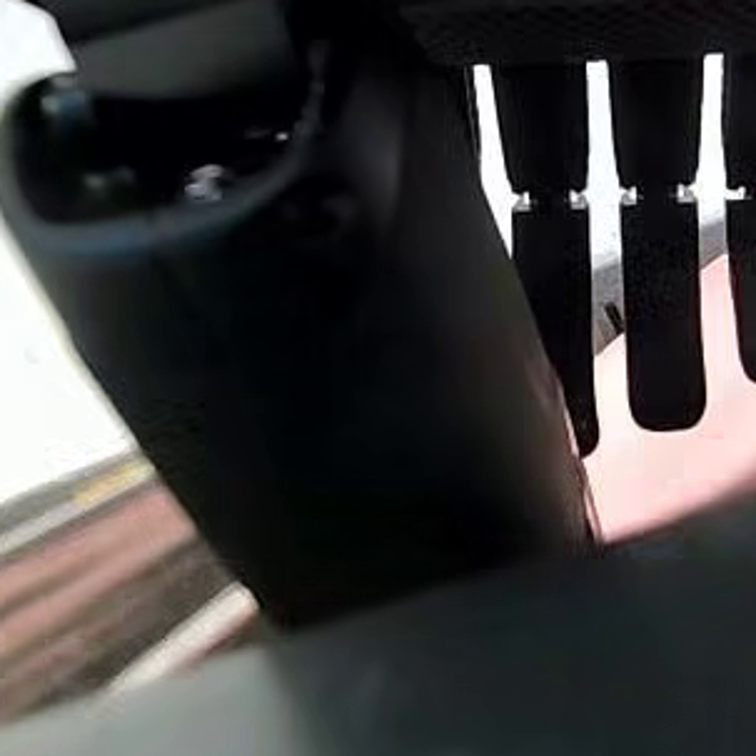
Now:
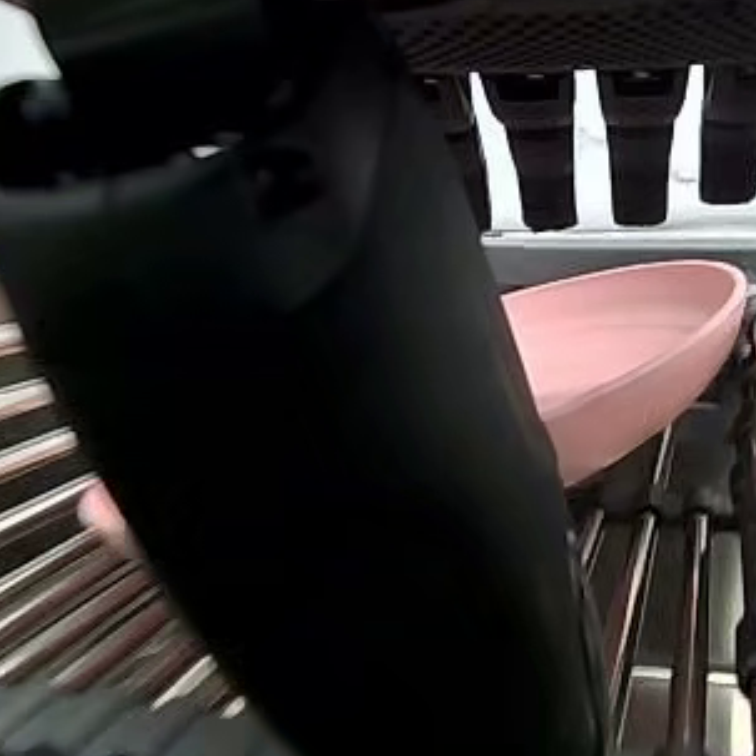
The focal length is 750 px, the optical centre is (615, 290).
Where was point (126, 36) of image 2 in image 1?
on the gripper
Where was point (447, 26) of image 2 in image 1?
on the gripper
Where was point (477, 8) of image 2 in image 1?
on the gripper
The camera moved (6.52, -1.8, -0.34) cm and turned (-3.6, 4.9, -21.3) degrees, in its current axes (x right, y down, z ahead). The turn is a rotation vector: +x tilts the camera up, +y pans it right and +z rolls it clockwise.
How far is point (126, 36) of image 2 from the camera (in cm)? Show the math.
Same point in image 1: it moves with the camera, so can't triangulate
Depth by eye ≈ 4.9 cm
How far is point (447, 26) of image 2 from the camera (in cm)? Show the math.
Same point in image 1: it moves with the camera, so can't triangulate
Depth by eye ≈ 6.8 cm
